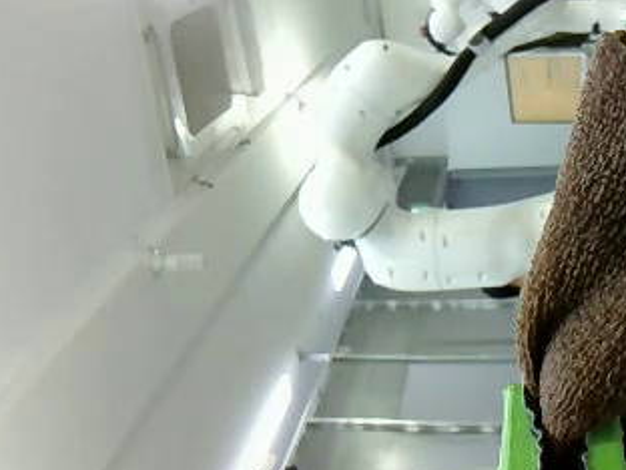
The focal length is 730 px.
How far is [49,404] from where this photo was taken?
7.098 ft

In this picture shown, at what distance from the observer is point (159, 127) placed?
284.3 cm

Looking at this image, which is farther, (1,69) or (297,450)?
(297,450)

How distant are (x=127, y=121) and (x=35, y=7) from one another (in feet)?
2.016

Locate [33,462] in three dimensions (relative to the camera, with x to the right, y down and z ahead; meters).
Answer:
(-0.865, 0.686, 2.058)

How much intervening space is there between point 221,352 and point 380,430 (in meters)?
1.137

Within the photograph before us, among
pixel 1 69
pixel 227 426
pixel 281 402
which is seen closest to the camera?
pixel 1 69

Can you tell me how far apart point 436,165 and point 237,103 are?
2723mm

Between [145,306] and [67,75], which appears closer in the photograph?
[67,75]

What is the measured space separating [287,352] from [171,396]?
1252 millimetres

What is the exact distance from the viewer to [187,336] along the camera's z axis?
3.009 m

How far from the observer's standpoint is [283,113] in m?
4.057

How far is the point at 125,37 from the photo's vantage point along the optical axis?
2615mm

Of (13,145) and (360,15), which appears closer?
(13,145)

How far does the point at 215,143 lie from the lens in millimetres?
3289

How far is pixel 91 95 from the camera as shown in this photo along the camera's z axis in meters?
2.423

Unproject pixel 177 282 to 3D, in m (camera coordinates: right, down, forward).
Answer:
(-0.557, 0.192, 2.960)

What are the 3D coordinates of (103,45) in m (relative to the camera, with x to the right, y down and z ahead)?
(-0.760, -0.663, 2.491)

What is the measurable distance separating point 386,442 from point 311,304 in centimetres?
102.9

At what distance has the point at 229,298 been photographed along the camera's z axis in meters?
3.396

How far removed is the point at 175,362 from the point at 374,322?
7.398 ft

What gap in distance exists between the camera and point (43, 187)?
7.148 ft

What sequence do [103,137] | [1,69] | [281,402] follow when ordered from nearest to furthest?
[1,69] → [103,137] → [281,402]
